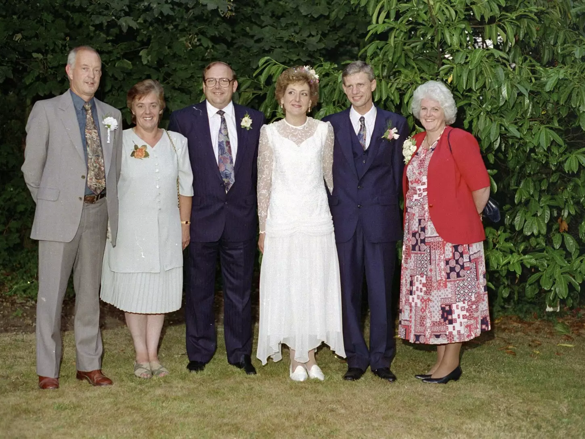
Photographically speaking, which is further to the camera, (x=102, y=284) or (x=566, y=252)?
(x=566, y=252)

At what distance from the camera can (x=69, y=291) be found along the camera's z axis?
22.6 ft

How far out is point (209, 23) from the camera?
6059mm

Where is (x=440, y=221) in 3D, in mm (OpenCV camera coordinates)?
(827, 11, 4197)

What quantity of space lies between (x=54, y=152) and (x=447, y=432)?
8.10 feet

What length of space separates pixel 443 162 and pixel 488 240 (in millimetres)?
1100

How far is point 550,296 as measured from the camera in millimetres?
4996

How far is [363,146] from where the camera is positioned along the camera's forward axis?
4380 millimetres

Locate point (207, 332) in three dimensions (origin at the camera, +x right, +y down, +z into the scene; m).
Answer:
(-0.53, 0.70, 4.64)

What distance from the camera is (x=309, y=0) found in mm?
6064

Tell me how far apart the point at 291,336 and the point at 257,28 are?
2.75 m

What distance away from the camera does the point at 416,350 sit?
17.1 feet

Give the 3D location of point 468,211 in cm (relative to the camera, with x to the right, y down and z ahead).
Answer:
(99, -4, 422)

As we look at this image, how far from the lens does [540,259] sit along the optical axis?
489 centimetres

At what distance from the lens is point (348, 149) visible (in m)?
4.37

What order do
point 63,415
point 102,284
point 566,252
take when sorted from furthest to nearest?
1. point 566,252
2. point 102,284
3. point 63,415

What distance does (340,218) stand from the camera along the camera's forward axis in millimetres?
4394

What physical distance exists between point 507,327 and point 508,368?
128 cm

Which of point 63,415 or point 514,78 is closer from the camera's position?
point 63,415

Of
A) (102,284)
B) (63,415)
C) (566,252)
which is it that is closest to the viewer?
(63,415)

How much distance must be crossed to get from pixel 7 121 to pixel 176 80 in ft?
7.76

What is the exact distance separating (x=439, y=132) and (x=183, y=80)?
2480mm

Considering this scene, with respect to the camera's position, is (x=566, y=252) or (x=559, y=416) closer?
(x=559, y=416)
